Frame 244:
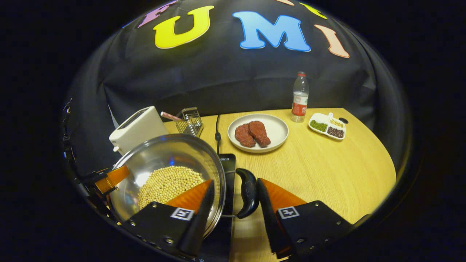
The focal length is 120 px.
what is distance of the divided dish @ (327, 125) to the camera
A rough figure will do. 35 centimeters
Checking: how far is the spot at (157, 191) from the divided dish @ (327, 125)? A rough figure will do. 58 centimeters
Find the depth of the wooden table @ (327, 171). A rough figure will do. 22 centimeters
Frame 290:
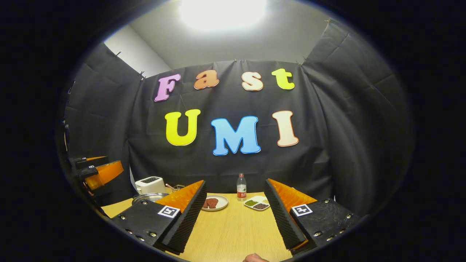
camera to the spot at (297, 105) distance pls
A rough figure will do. 81 centimeters
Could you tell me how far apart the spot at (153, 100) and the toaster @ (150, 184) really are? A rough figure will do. 91 centimeters
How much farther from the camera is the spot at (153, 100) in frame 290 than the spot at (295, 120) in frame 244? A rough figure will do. 52 centimeters
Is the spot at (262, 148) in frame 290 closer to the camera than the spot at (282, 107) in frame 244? no
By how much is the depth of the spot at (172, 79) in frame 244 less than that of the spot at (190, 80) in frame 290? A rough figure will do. 50 centimeters
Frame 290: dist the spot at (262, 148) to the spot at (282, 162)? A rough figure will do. 19 centimeters
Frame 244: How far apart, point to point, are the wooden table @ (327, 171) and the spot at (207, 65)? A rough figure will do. 62 centimeters
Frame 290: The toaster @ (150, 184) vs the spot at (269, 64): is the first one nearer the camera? yes
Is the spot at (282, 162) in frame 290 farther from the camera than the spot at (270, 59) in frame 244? yes
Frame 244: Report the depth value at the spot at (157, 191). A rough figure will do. 18 centimeters
